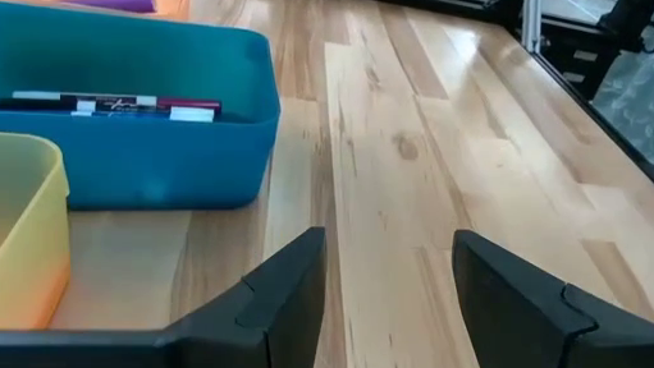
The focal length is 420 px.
Question: The white-barrelled marker at pixel <103, 100> to pixel <447, 341>, how far, in centimeters?
Answer: 28.0 cm

Question: Between the white-barrelled marker at pixel <103, 100> and pixel <562, 164>, which is at greater depth?
Answer: pixel <562, 164>

Question: Range to pixel <447, 341>, in centimeters?
Answer: 21.6 cm

Question: Compare the depth of pixel <68, 352> and pixel <26, 178>; which is closer to the camera?
Answer: pixel <68, 352>

Question: Roughly how far is pixel <3, 9> from pixel <577, 283> in the actual scene, in centimeters?
Answer: 40.8 cm

Question: please estimate depth for pixel <577, 283>
In centimeters, please.
Answer: 26.2 cm

